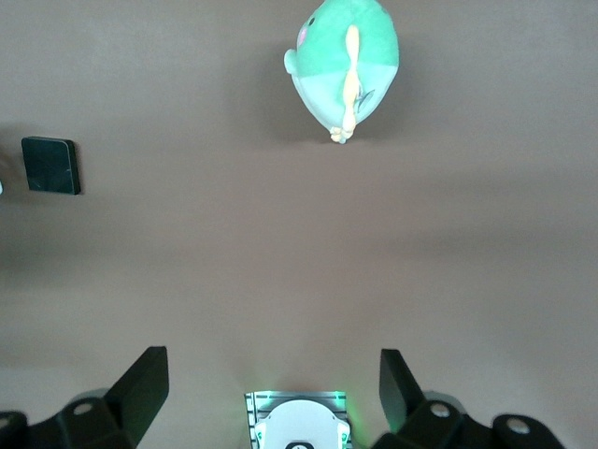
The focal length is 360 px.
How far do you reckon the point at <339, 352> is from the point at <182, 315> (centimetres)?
approx. 29.0 cm
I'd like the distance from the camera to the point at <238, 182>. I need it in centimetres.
approx. 55.9 cm
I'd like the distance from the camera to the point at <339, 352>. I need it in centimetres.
approx. 65.7 cm
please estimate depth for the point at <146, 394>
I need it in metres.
approx. 0.129 m
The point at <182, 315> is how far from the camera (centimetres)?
approx. 64.4 cm
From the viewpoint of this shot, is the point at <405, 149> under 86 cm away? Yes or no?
yes
